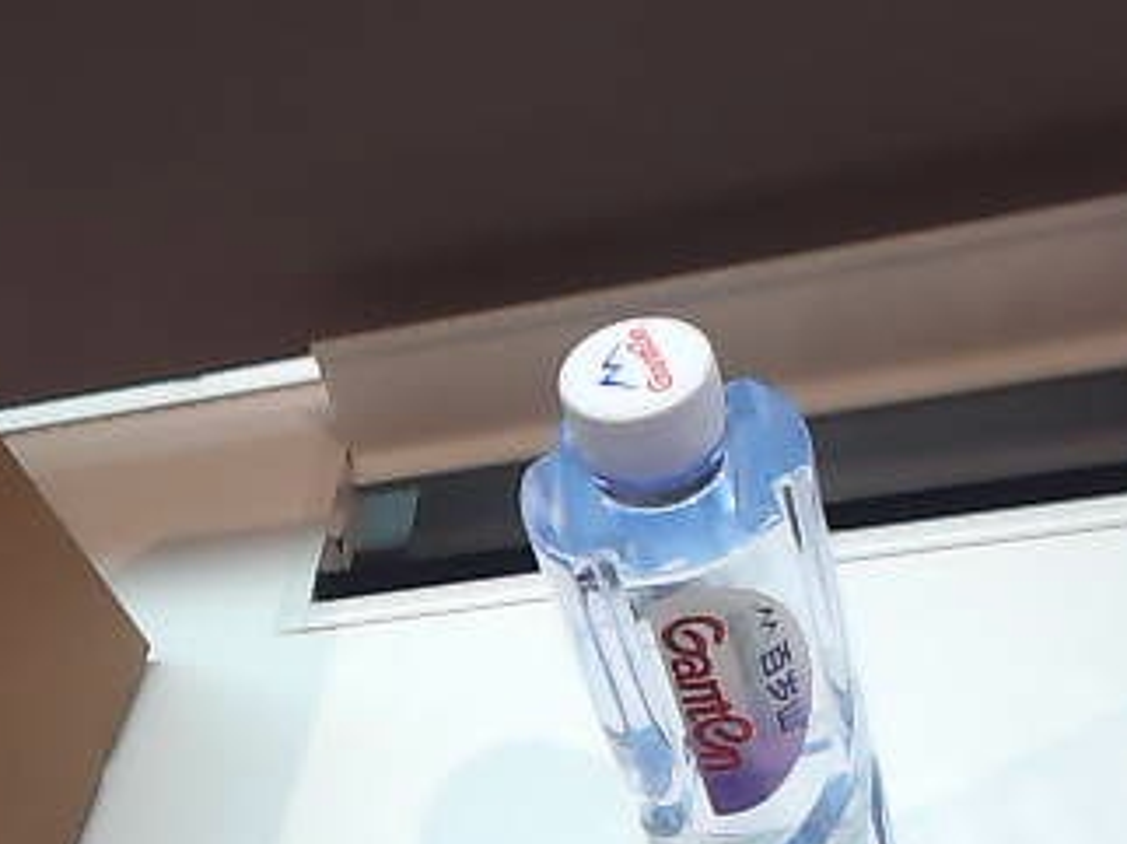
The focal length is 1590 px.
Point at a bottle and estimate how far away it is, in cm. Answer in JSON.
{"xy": [670, 509], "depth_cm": 31.7}
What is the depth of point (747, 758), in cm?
35.2
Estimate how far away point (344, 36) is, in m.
0.598
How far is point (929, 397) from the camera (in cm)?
62.8
